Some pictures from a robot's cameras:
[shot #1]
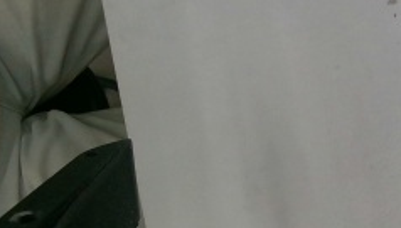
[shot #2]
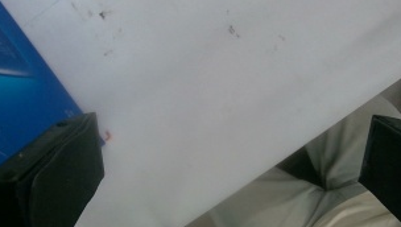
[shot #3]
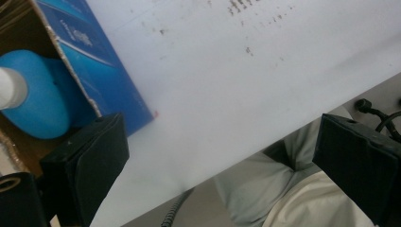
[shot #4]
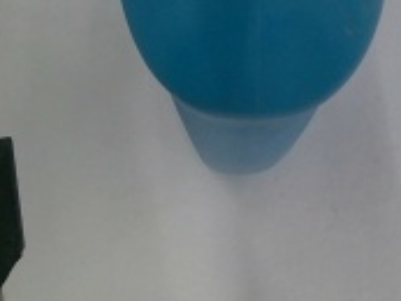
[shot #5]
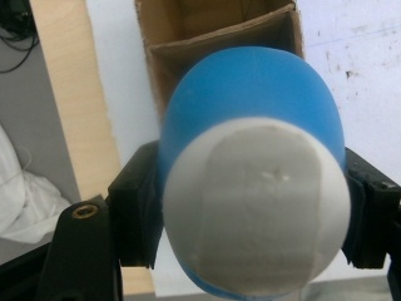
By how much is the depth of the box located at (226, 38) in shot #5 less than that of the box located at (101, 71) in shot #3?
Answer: 0.061 m
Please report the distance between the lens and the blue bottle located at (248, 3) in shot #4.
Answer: about 0.082 m
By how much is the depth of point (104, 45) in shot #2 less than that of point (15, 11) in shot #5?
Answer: 0.760 m
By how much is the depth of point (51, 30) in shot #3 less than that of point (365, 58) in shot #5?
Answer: 0.125 m
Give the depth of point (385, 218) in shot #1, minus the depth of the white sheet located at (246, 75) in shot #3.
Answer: -0.144 m
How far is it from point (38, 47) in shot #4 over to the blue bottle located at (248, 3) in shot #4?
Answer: about 0.206 m
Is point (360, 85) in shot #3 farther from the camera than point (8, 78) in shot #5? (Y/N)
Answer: N
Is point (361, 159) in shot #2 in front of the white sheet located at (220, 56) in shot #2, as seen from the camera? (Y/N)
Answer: N
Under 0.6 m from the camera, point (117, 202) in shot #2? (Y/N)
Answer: Y
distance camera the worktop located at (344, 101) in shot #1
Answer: about 0.218 m
